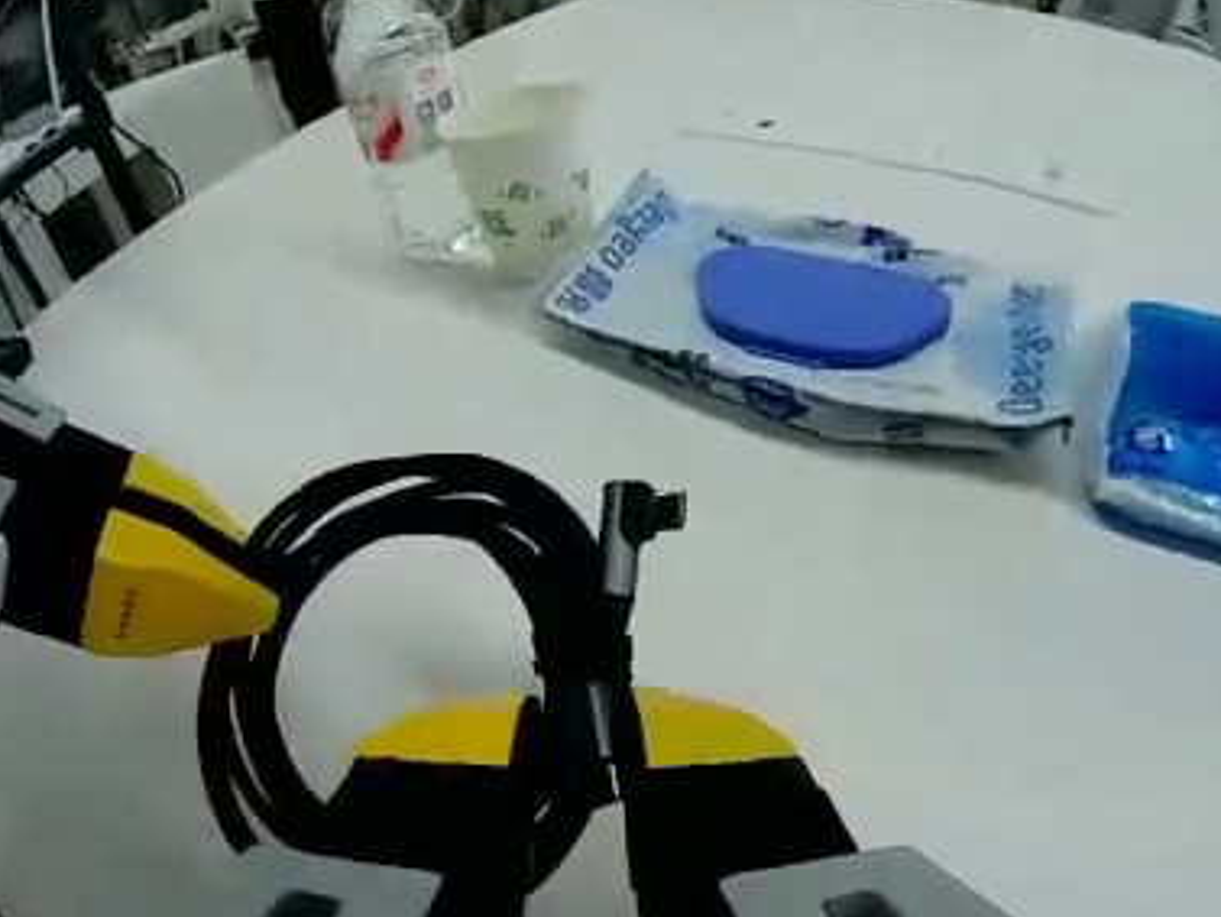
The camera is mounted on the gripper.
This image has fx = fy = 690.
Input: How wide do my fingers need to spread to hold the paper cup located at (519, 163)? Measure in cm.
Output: Probably around 6.0 centimeters.
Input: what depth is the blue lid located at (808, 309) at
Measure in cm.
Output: Close to 27.9 centimeters.
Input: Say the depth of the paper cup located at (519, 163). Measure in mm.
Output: Looks like 316 millimeters.
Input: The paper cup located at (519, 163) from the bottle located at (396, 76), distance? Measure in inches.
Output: Roughly 3.4 inches in a straight line.
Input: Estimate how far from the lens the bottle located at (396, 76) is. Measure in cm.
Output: 32.5 centimeters from the camera.
